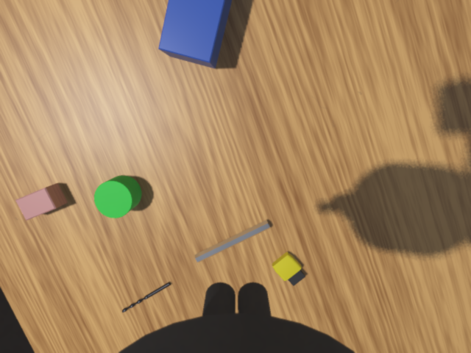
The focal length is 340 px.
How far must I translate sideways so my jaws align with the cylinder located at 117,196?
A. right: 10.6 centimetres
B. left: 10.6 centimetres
B

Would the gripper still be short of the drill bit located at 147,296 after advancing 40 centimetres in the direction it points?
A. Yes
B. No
B

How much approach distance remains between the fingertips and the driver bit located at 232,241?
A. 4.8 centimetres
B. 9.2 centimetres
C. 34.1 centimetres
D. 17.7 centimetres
D

